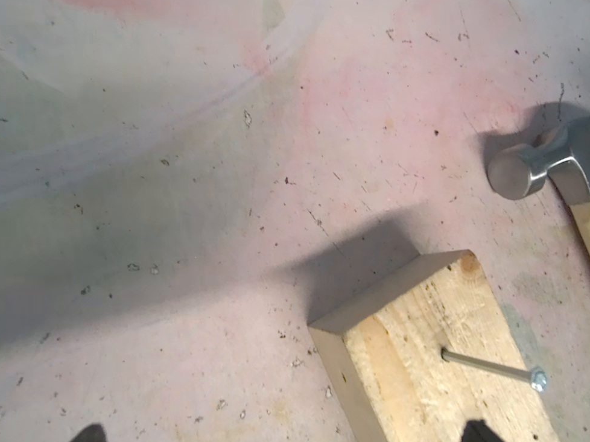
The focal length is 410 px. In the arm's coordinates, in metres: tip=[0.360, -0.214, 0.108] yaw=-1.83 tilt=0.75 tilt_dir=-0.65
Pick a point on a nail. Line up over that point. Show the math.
Nail: pixel (490, 369)
Spot straight below the gripper: (212, 364)
Gap right in the image ≈ 0.113 m
Gap up in the image ≈ -0.002 m
Image right, in the arm's axes = (cos(yaw), sin(yaw)) = (cos(-1.83), sin(-1.83)) = (-0.256, -0.967)
Image up, in the arm's axes = (-sin(yaw), cos(yaw)) = (0.967, -0.256)
Move = gap right * image right + gap up * image up = 0.113 * (-0.256, -0.967) + (-0.002) * (0.967, -0.256) = (-0.031, -0.109) m
New position = tip + move = (0.360, -0.214) + (-0.031, -0.109) = (0.329, -0.323) m
Length of the move = sqrt((-0.031)^2 + (-0.109)^2) = 0.113 m
Lined up to begin with (within 0.02 m)? 0.113 >= 0.02, so no
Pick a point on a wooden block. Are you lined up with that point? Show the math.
Wooden block: pixel (425, 375)
Spot straight below the gripper: (212, 364)
Gap right in the image ≈ 0.084 m
Gap up in the image ≈ -0.004 m
Image right, in the arm's axes = (cos(yaw), sin(yaw)) = (cos(-1.83), sin(-1.83)) = (-0.256, -0.967)
Image up, in the arm's axes = (-sin(yaw), cos(yaw)) = (0.967, -0.256)
Move = gap right * image right + gap up * image up = 0.084 * (-0.256, -0.967) + (-0.004) * (0.967, -0.256) = (-0.025, -0.080) m
New position = tip + move = (0.360, -0.214) + (-0.025, -0.080) = (0.335, -0.294) m
Length of the move = sqrt((-0.025)^2 + (-0.080)^2) = 0.084 m
Lined up (within 0.02 m)? 0.084 >= 0.02, so no
